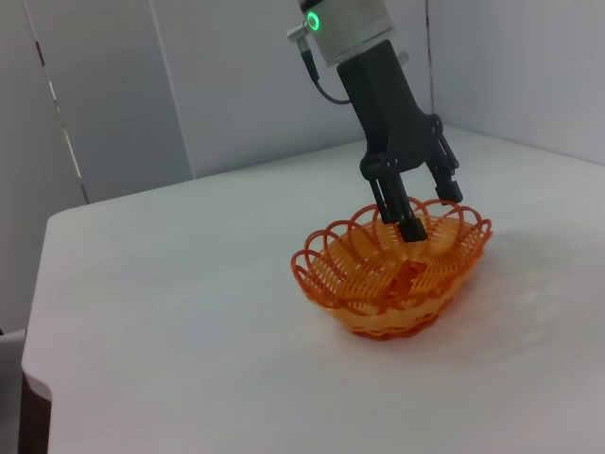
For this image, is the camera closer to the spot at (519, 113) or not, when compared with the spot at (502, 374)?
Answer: no
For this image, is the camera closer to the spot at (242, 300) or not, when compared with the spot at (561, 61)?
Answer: yes
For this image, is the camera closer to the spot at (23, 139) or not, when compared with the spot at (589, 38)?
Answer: no
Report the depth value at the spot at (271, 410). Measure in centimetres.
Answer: roughly 33.4 cm
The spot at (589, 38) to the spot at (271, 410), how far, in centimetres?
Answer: roughly 51.9 cm
